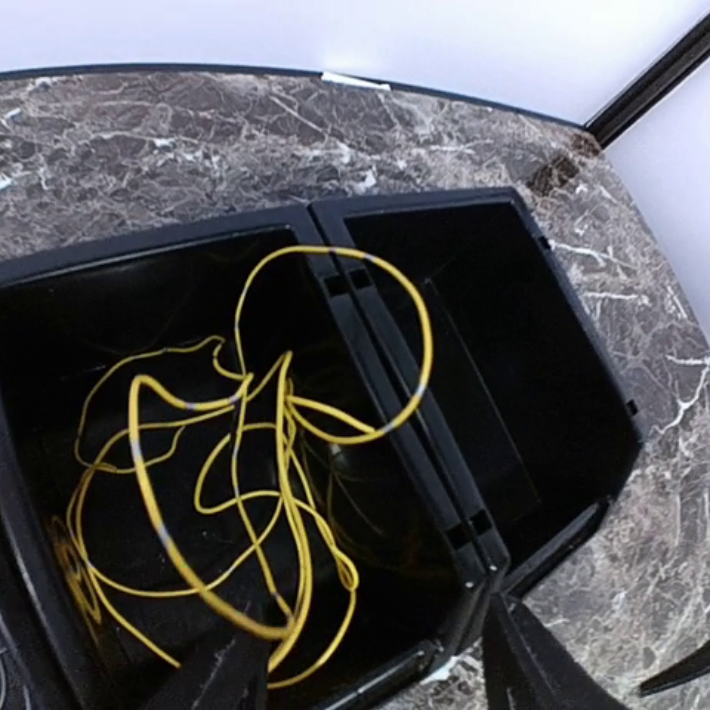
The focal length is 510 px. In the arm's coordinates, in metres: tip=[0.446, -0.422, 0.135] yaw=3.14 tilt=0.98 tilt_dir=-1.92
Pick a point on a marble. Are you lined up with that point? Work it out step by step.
Marble: pixel (24, 166)
Where the gripper would land, going straight down: (248, 611)
Offset right in the picture ≈ -0.144 m
Offset up in the picture ≈ 0.190 m
Picture right, in the arm's axes = (cos(yaw), sin(yaw)) = (cos(3.14), sin(3.14)) = (-1.000, 0.002)
Picture up, in the arm's axes = (-sin(yaw), cos(yaw)) = (-0.002, -1.000)
Move = offset right × picture right + offset up × picture up = -0.144 × (-1.000, 0.002) + 0.190 × (-0.002, -1.000) = (0.144, -0.190) m
New position = tip + move = (0.446, -0.422) + (0.144, -0.190) = (0.590, -0.612) m
Length of the move = √(0.144² + (-0.190)²) = 0.238 m
Lined up (within 0.02 m)? 0.238 ≥ 0.02, so no
